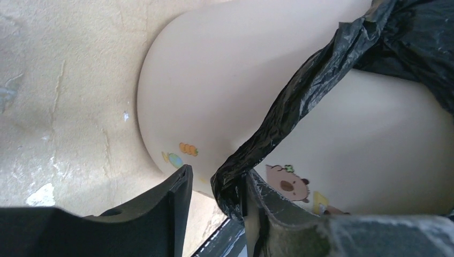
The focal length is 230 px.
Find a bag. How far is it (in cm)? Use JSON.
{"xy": [396, 43], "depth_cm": 11.9}
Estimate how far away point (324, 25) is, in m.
0.138
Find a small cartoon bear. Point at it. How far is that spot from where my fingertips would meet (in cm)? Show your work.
Where the fingertips would meet: pixel (218, 169), depth ≈ 14.8 cm
Small cartoon bear: pixel (284, 181), depth ≈ 14.8 cm
Ahead = object depth - fingertip depth = 14.8 - 14.8 = 0.0 cm
Right of the fingertips ≈ 4.3 cm
Down from the fingertips ≈ 0.8 cm
Straight-line distance = √(ahead² + right² + down²) = √(0.0² + 4.3² + 0.8²) = 4.4 cm
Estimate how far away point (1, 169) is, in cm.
13.6
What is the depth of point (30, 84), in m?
0.142
